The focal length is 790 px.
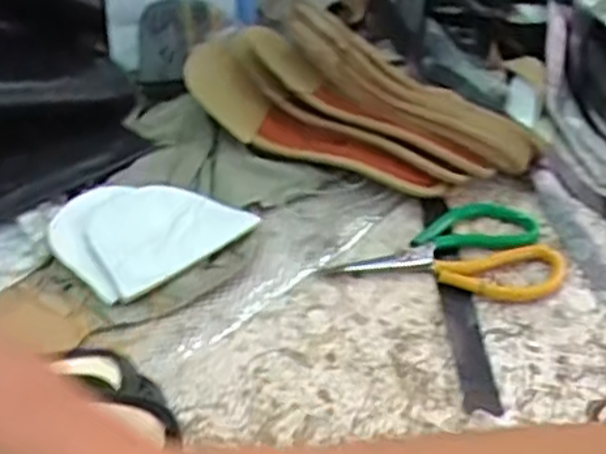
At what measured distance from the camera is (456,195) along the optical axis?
69.3 centimetres

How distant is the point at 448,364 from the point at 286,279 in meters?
0.139

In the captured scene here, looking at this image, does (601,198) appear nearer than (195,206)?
No

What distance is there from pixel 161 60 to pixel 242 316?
0.311m

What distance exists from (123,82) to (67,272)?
0.222 metres

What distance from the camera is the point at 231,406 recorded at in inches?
20.06

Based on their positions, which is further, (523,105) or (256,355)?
(523,105)

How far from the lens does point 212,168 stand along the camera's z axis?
0.687 meters

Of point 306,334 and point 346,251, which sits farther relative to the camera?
point 346,251

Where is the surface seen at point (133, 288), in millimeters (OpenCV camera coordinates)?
(-122, 45, 571)

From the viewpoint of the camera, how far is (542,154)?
27.71 inches

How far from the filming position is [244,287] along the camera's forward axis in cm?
59.7

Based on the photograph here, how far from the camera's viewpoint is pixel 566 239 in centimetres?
64.8

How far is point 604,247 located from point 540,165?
10.1 centimetres

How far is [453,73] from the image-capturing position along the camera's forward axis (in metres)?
0.842

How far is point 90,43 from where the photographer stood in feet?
2.631

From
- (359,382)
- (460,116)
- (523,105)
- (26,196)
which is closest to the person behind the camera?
(359,382)

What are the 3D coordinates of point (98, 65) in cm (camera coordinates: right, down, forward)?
(-19.1, -15.1, 73.5)

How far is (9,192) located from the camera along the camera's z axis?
629mm

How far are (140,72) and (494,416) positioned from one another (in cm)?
47.1

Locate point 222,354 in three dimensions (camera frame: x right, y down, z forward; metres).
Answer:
(-0.055, 0.088, 0.543)

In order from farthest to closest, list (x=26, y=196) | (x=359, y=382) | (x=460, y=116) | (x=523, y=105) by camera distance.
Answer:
(x=523, y=105)
(x=460, y=116)
(x=26, y=196)
(x=359, y=382)

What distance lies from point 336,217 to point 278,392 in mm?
194
